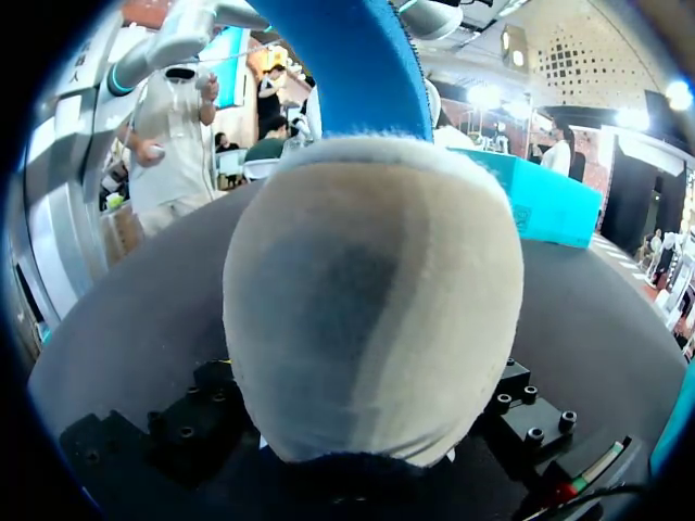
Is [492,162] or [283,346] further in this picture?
[492,162]

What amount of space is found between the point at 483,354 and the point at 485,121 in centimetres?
554.5

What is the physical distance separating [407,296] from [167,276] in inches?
11.30

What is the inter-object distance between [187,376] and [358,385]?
0.141m

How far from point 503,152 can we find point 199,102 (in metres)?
4.565

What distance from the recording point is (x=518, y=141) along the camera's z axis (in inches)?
141.05

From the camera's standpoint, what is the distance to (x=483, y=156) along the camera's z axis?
1.214 ft

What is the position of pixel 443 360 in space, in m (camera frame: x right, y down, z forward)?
(0.015, 0.018, 0.039)

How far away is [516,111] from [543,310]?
19.017 ft

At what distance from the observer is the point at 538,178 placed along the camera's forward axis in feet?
0.922

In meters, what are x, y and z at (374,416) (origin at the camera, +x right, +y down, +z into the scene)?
(0.002, 0.029, 0.038)

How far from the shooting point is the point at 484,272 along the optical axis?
0.127ft

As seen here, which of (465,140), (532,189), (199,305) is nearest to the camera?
(199,305)

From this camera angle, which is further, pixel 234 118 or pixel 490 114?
pixel 490 114

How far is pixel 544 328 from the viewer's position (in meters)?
0.153

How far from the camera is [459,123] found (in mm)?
4030

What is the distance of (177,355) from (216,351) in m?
0.035

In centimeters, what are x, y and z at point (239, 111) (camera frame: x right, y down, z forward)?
(-202.8, -256.2, 270.5)

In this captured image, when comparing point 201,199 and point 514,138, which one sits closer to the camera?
point 201,199

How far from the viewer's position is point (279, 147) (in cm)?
151.0

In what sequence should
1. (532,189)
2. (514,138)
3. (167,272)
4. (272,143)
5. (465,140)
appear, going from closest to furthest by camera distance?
(167,272), (532,189), (465,140), (272,143), (514,138)

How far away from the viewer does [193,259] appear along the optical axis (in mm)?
232

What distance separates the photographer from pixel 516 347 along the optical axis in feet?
0.453
